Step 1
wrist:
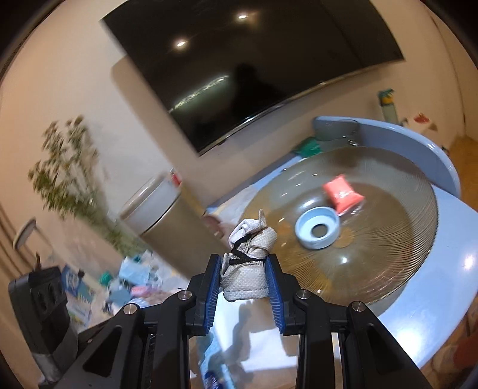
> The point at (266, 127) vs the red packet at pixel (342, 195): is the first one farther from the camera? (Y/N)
Y
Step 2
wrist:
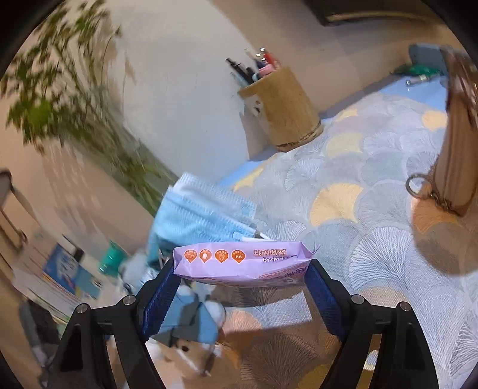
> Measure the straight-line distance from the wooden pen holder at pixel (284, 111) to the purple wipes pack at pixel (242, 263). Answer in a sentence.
As the crow flies, the wooden pen holder at pixel (284, 111) to the purple wipes pack at pixel (242, 263) is 21.7 centimeters.
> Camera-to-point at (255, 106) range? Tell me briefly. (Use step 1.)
The depth at the point at (255, 106) is 38.2 centimeters.
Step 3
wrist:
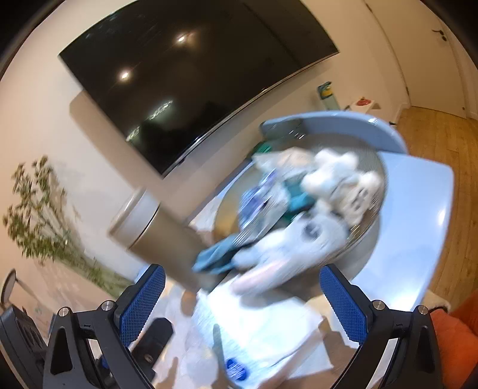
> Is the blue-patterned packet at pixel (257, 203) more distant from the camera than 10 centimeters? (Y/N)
Y
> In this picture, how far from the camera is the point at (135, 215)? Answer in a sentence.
The point at (135, 215) appears at a camera distance of 16.3 centimeters.
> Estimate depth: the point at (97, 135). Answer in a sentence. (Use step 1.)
By my estimate, the point at (97, 135) is 39.9 centimeters from the camera.
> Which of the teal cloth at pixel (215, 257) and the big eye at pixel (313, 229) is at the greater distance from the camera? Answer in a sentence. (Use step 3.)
Checking the teal cloth at pixel (215, 257) against the big eye at pixel (313, 229), the farther from the camera turns out to be the teal cloth.
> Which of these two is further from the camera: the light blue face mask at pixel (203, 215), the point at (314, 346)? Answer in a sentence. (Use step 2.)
Looking at the light blue face mask at pixel (203, 215) and the point at (314, 346), the one further back is the light blue face mask at pixel (203, 215).
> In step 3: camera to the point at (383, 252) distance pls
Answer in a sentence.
The range from the camera to the point at (383, 252) is 17.2 centimeters.
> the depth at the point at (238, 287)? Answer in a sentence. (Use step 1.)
Seen from the camera, the point at (238, 287) lies at a depth of 11.1 centimeters.
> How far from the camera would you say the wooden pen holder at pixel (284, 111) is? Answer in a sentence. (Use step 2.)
The wooden pen holder at pixel (284, 111) is at a depth of 22.2 centimeters.
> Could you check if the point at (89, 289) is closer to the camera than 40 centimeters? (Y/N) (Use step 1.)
N
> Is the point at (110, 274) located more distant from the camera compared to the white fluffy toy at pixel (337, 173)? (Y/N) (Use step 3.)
Y
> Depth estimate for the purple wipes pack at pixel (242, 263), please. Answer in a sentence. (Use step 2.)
The purple wipes pack at pixel (242, 263) sits 9.6 centimeters from the camera.
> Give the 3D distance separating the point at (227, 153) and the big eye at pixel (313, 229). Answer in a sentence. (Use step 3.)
The actual distance between the point at (227, 153) and the big eye at pixel (313, 229) is close to 48.3 centimeters.
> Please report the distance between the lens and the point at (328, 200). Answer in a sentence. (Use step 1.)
The distance from the camera to the point at (328, 200) is 30.0 centimeters.
